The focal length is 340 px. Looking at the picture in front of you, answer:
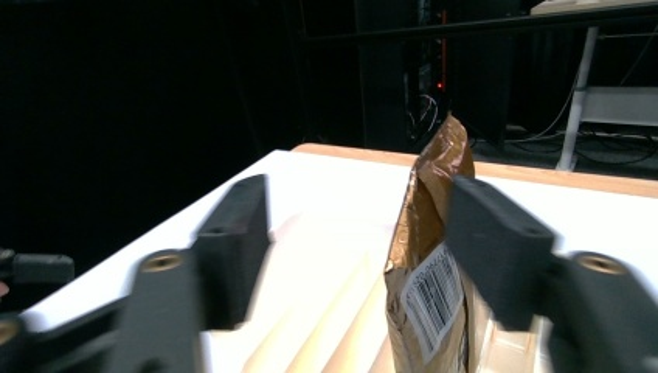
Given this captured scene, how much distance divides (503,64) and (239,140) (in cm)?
115.9

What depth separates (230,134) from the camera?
1.370 m

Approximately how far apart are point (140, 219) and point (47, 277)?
915 millimetres

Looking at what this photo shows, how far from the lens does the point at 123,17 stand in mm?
973

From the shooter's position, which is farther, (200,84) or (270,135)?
(270,135)

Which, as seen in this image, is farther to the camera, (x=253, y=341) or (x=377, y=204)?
(x=377, y=204)

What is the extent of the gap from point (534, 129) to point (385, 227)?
1851 mm

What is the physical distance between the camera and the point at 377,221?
0.413m

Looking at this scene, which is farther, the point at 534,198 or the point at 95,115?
the point at 95,115

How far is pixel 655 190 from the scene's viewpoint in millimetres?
384

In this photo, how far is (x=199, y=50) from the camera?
119.8 cm

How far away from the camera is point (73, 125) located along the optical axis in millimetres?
915

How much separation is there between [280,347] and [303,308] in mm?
42

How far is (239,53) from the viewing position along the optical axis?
1.338m

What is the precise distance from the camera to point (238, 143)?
1408 millimetres

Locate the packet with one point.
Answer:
[430, 233]

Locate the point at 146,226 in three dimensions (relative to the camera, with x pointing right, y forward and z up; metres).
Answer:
(-0.608, 1.123, -0.133)

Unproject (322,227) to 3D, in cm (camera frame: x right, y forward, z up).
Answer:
(-0.8, 42.4, -5.2)
